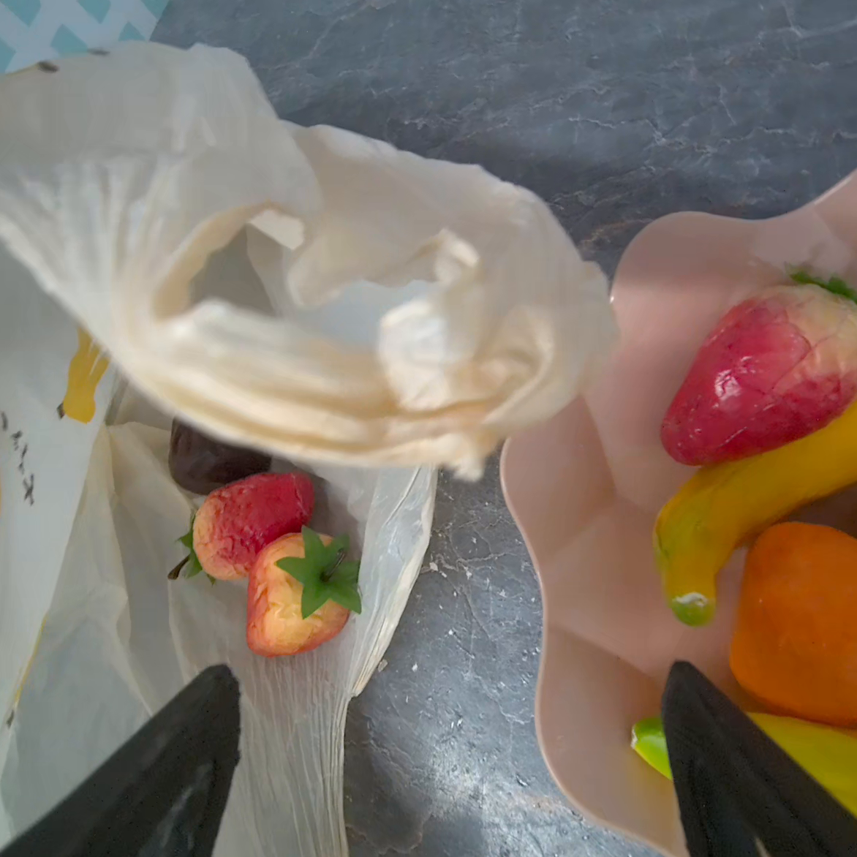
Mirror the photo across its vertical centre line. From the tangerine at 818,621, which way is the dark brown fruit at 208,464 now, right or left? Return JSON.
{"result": "right"}

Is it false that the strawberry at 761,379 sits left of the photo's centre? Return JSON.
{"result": "yes"}

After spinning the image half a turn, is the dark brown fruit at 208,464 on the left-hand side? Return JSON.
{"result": "no"}

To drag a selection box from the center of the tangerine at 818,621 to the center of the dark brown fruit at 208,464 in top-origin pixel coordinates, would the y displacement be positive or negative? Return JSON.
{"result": "negative"}

